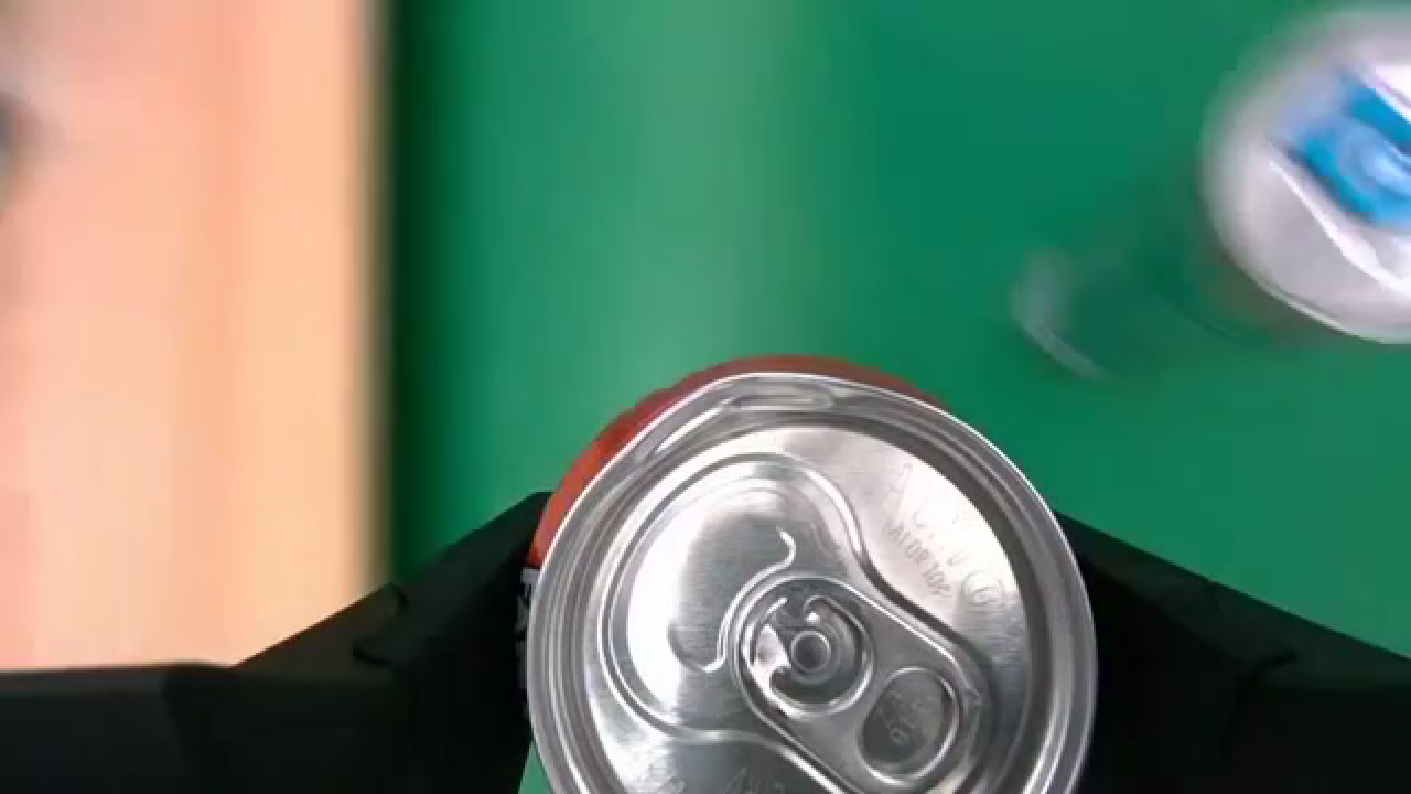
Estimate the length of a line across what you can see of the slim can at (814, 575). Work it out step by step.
Physical size ≈ 5.5 cm
Edge pixels: (541, 575), (1076, 575)
Size in the image = 1076 − 541 = 535 px
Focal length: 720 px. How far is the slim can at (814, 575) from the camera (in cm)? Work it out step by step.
Distance from the camera = focal length × physical size / size in the image = 720 × 5.5 / 535 = 7.4 cm
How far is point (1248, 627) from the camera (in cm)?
6.5
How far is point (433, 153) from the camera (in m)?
0.27
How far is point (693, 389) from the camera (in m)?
0.08
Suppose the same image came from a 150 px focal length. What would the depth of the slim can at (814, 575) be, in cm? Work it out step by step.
Distance from the camera = focal length × physical size / size in the image = 150 × 5.5 / 535 = 1.5 cm
